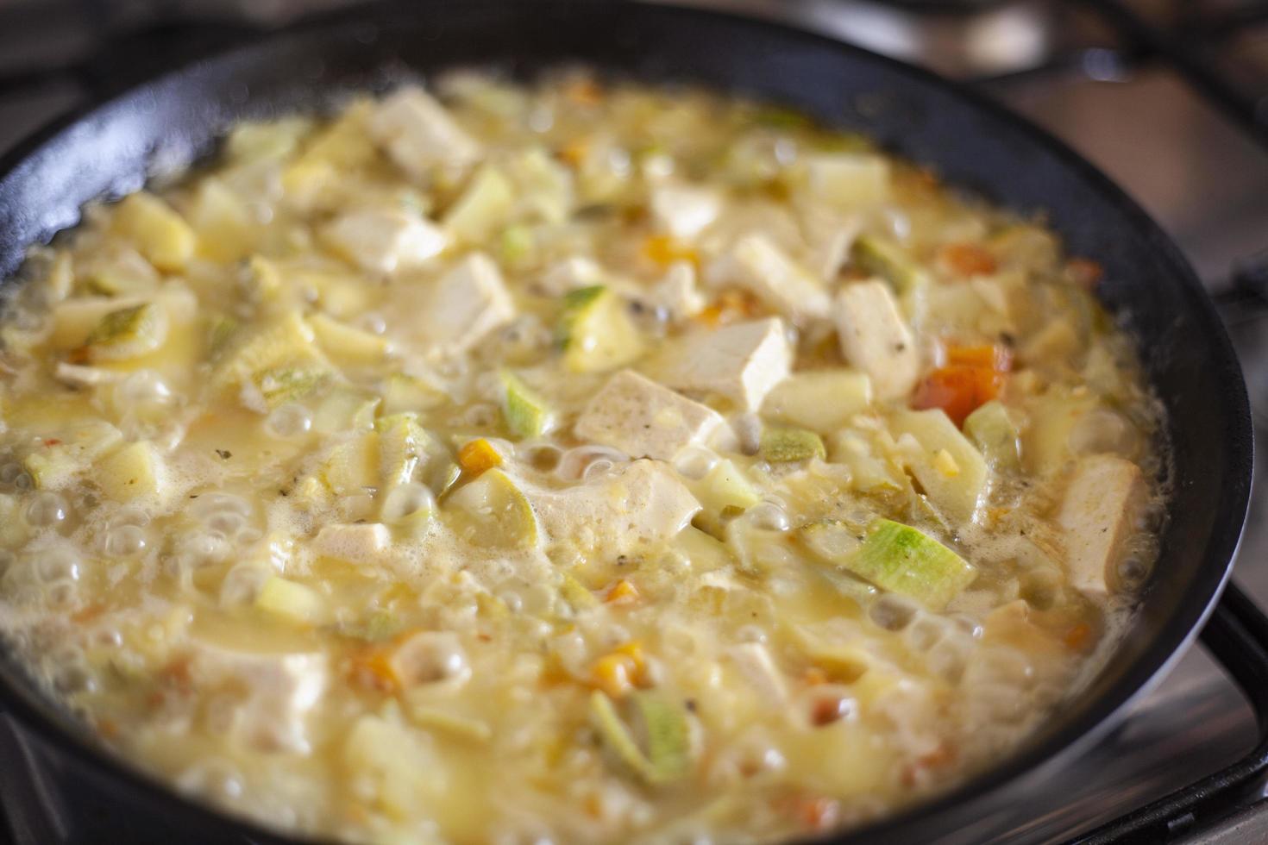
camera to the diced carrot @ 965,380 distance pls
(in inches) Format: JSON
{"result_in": 15.7}
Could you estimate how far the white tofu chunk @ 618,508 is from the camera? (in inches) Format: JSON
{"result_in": 14.4}
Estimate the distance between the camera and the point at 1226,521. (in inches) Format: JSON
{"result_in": 13.4}
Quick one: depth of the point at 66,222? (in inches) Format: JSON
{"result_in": 16.8}
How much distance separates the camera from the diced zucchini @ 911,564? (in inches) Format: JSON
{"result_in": 14.1}
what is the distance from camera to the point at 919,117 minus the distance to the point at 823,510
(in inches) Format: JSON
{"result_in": 3.2}
